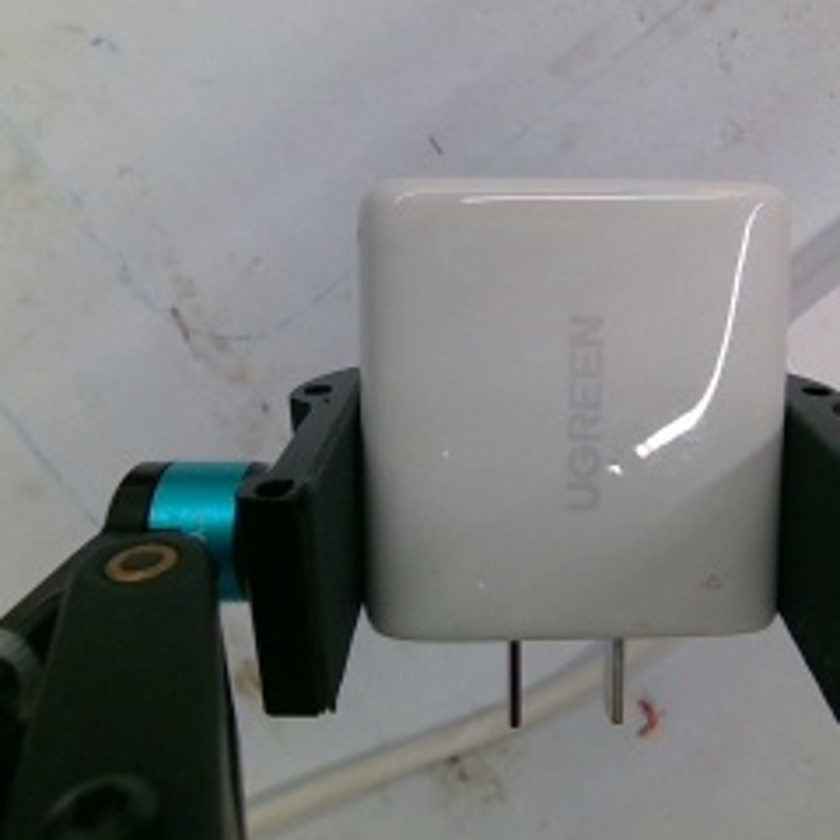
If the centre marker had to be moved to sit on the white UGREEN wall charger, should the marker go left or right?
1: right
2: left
1: right
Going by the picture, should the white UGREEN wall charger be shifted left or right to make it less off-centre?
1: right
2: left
2: left
